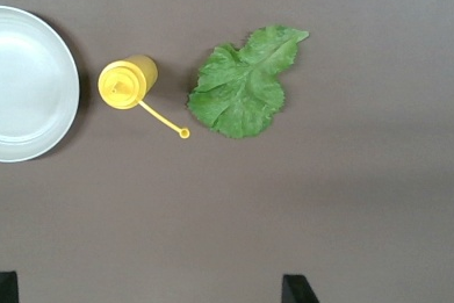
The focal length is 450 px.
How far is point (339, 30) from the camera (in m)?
0.56
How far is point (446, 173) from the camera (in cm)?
59.5
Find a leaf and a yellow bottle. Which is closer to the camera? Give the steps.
Leaf: pixel (236, 96), depth ≈ 57.8 cm
Yellow bottle: pixel (125, 79), depth ≈ 43.5 cm
Depths: 43.5 < 57.8
Closer: yellow bottle
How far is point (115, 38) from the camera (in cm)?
57.3
